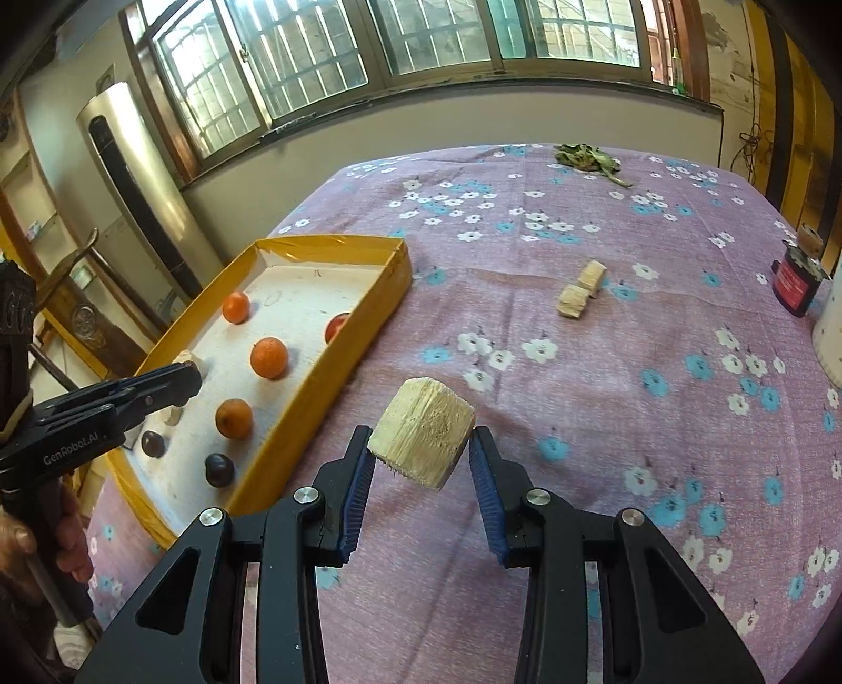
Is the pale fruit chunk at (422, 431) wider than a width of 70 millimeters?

No.

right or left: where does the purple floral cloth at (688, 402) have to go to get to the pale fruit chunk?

Left.

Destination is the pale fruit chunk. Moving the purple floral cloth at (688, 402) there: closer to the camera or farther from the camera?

Closer.

